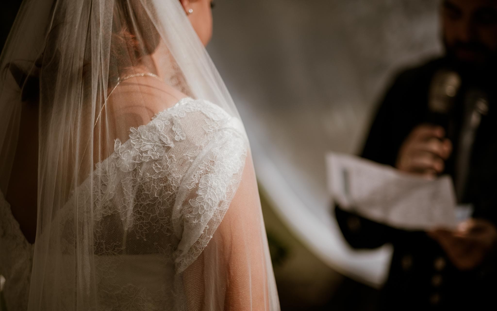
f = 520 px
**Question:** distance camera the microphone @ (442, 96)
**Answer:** 38.3 inches, roughly.

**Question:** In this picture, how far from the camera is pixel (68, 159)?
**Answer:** Approximately 24.1 inches.

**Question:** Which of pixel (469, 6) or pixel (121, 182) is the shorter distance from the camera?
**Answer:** Pixel (121, 182) sits closer.

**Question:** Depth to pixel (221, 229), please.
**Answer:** About 22.8 inches.

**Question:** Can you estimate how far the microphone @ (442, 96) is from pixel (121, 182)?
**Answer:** 25.7 inches or so.

